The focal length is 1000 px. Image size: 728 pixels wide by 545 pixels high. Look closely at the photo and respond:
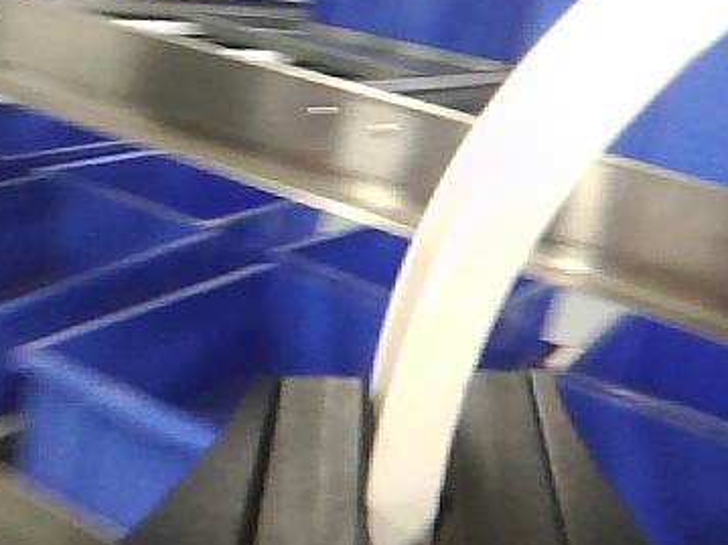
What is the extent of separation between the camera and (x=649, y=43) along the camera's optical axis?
8.7 cm

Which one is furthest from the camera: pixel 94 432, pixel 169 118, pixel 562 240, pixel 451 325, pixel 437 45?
pixel 437 45

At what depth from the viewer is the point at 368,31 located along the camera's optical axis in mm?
1353

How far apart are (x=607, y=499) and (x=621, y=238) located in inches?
25.78

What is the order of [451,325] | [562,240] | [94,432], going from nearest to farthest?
[451,325]
[562,240]
[94,432]

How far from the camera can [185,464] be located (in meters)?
1.06

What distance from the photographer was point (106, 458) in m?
1.14

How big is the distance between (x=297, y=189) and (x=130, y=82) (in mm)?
242

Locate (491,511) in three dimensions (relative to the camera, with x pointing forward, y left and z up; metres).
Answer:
(0.091, -0.011, -0.021)

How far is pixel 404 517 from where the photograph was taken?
98 millimetres

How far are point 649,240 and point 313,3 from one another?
2.644 ft

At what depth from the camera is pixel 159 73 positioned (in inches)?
35.55

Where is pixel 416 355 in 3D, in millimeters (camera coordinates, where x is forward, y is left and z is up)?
(96, -5, -8)

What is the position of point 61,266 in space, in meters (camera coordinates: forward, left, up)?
(1.573, 0.466, 0.011)

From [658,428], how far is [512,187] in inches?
39.79

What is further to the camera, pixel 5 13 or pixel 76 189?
pixel 76 189

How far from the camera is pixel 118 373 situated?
1.27 meters

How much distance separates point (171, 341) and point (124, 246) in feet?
0.61

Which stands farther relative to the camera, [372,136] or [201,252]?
[201,252]

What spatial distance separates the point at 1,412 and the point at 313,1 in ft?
2.29

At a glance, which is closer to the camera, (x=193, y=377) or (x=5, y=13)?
(x=5, y=13)

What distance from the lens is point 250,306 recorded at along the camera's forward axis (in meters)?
1.41

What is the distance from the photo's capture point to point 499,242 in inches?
3.61
